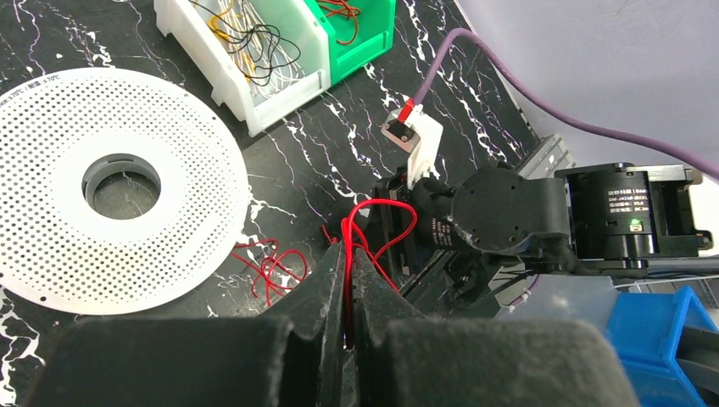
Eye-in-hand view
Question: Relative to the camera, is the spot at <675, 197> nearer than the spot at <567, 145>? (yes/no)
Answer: Yes.

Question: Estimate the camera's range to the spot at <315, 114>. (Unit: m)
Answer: 0.46 m.

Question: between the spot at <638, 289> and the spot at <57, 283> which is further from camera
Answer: The spot at <638, 289>.

